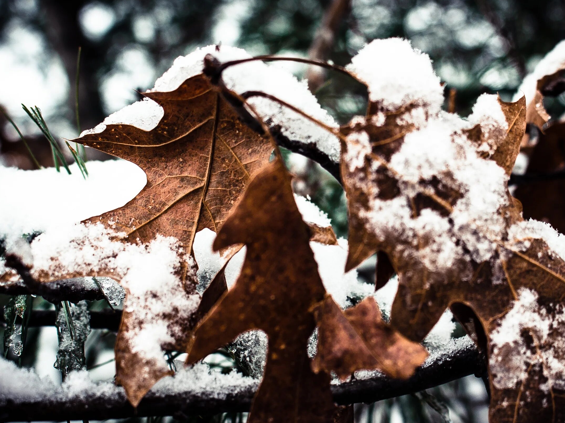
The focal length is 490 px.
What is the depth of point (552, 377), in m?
0.146
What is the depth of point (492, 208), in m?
0.150
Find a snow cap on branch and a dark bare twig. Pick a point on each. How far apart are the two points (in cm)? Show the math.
Snow cap on branch: at (397, 75), depth ≈ 15.6 cm
Dark bare twig: at (237, 398), depth ≈ 15.5 cm
Gap across the image ≈ 11.4 cm
Depth gap = 15.6 − 15.5 = 0.1 cm
Total distance = √(gap across the image² + depth gap²) = √(11.4² + 0.1²) = 11.4 cm
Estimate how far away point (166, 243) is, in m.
0.164
